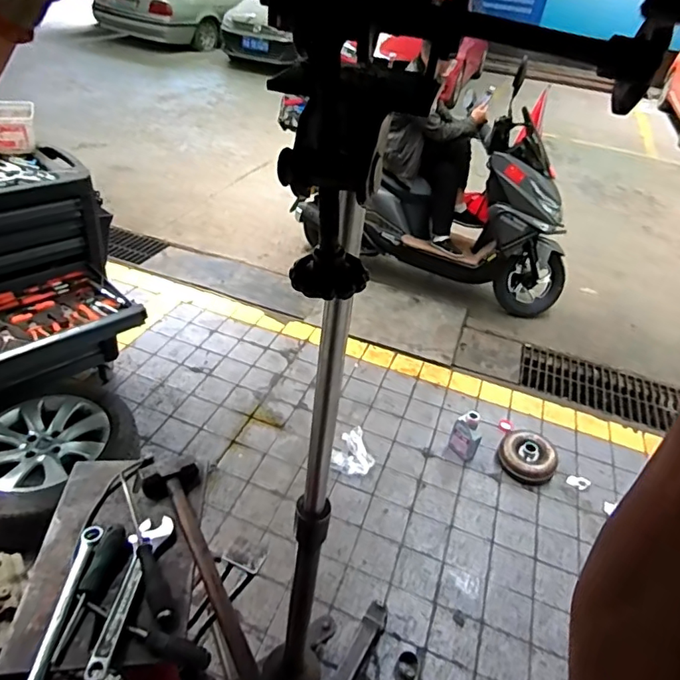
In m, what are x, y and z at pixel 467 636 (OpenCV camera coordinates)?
(0.388, 0.902, 1.620)

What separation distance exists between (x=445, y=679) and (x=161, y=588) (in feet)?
3.673

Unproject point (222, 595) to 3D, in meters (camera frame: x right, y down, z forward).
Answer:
(-0.179, 0.385, 0.792)

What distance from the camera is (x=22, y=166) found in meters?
1.770

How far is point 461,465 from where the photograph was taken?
86.12 inches

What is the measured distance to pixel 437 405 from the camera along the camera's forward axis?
2.453 metres

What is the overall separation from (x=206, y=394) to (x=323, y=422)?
1.843 meters

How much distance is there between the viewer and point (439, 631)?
1.641m

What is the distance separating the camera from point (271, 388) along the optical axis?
2.389 meters

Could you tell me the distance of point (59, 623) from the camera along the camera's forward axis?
0.732 m

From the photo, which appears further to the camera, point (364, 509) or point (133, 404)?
point (133, 404)

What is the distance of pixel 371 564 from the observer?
1.787 metres

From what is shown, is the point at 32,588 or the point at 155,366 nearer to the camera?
the point at 32,588

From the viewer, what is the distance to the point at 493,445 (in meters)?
2.212

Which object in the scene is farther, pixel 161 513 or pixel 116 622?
pixel 161 513

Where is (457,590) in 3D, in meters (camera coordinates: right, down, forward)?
(0.380, 0.812, 1.724)

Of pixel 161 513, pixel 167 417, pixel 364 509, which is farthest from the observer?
pixel 167 417

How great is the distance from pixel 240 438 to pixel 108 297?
78.5 cm

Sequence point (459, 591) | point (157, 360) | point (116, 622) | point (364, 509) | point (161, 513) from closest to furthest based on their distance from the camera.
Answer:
point (116, 622) → point (161, 513) → point (459, 591) → point (364, 509) → point (157, 360)

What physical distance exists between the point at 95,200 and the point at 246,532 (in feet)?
4.292

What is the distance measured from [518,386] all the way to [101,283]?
6.629 ft

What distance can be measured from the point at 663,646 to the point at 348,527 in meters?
1.742

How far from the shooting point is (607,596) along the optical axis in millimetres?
267
